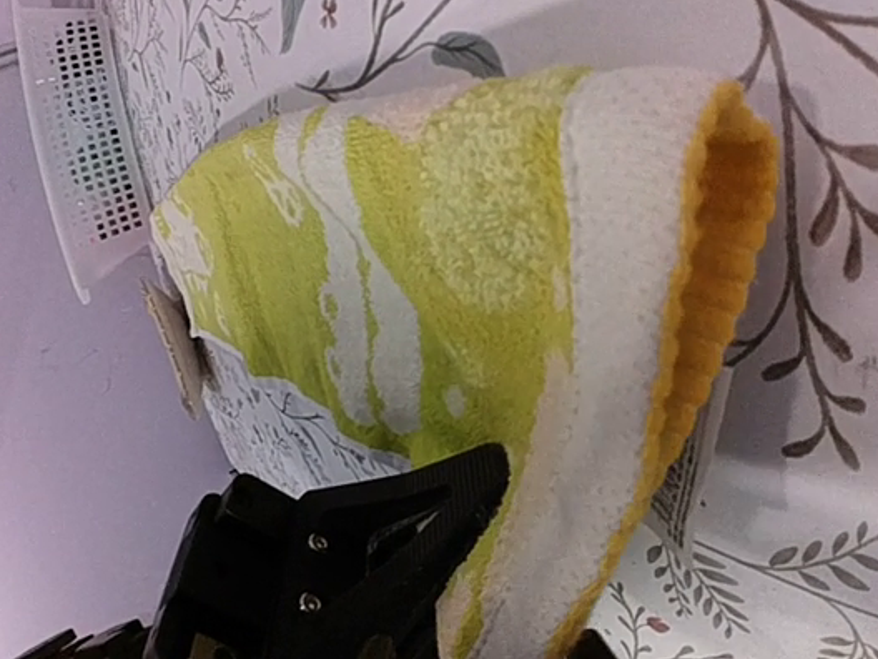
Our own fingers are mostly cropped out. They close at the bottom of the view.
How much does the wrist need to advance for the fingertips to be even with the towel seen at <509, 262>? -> 1 in
